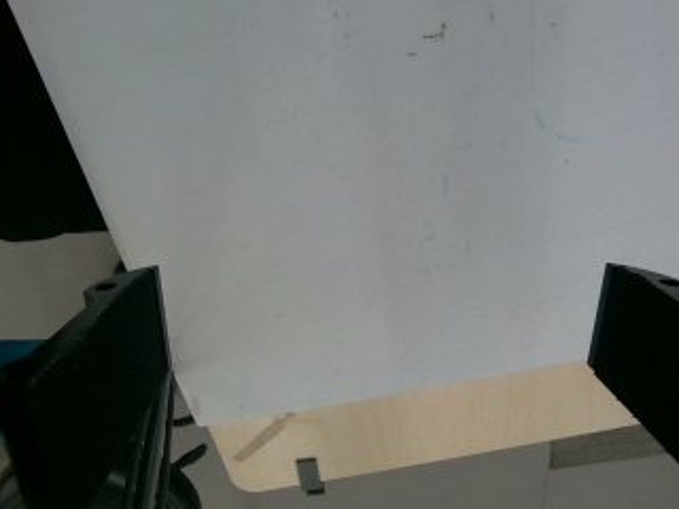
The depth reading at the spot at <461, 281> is 366 mm.
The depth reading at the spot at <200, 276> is 345 mm.
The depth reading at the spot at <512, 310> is 384 mm.
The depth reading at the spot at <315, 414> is 450 mm.
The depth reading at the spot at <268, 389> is 401 mm.
